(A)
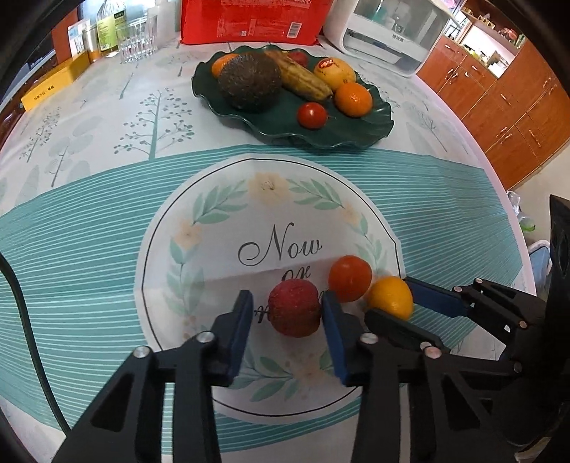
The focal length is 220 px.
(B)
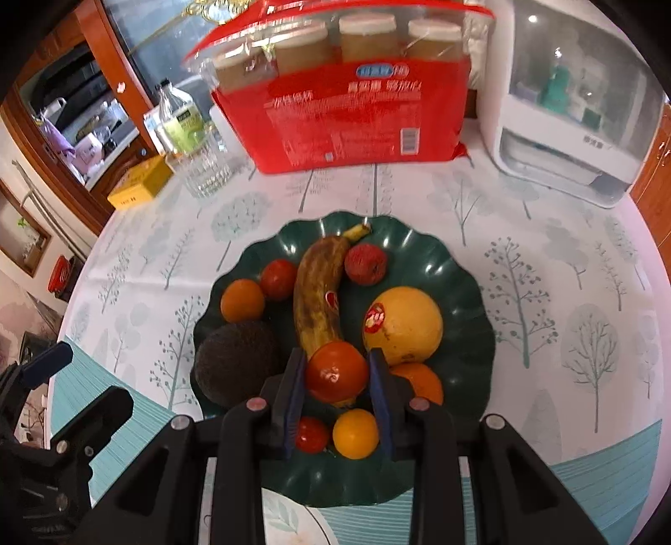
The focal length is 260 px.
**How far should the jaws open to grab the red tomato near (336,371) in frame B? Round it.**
3 cm

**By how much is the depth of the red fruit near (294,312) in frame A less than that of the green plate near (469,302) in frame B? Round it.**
7 cm

